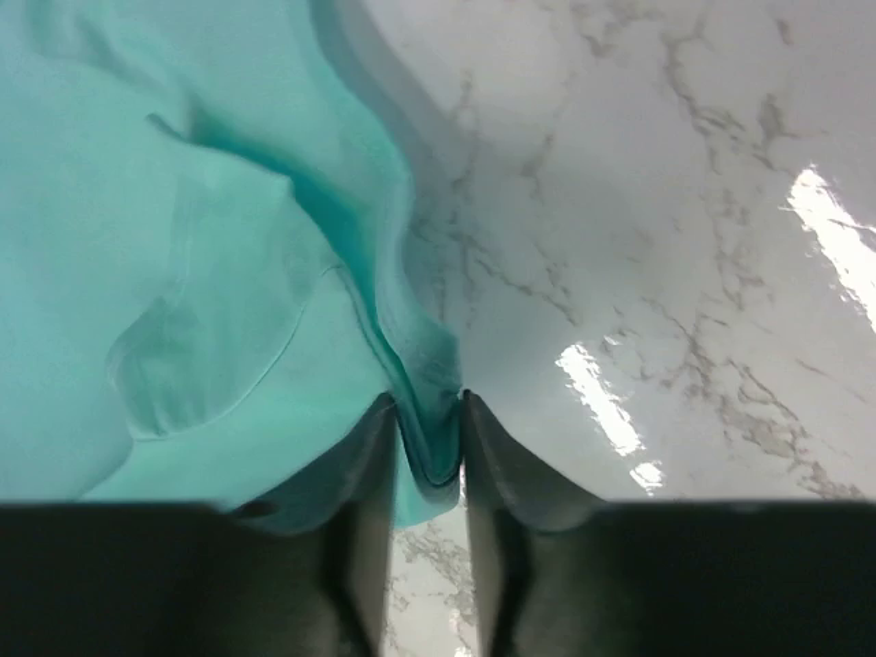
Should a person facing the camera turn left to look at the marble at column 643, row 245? Yes
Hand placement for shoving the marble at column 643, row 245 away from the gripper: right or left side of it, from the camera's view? Left
